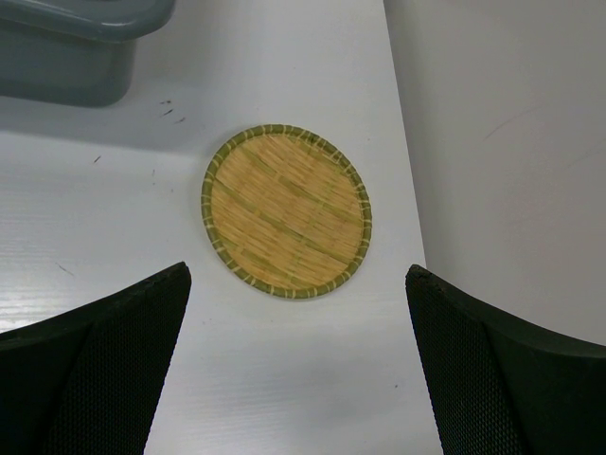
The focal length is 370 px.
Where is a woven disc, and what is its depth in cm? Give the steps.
Location: (287, 217)
Endpoints: (222, 147), (351, 276)
Apparent size = sqrt((351 - 222)**2 + (276 - 147)**2) = 182 px
Real size ~ 17.7 cm
Distance from the camera = focal length * real size / apparent size = 370 * 17.7 / 182 = 36.0 cm
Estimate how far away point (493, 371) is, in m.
0.08
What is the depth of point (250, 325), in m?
0.33
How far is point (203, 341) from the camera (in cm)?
31.4
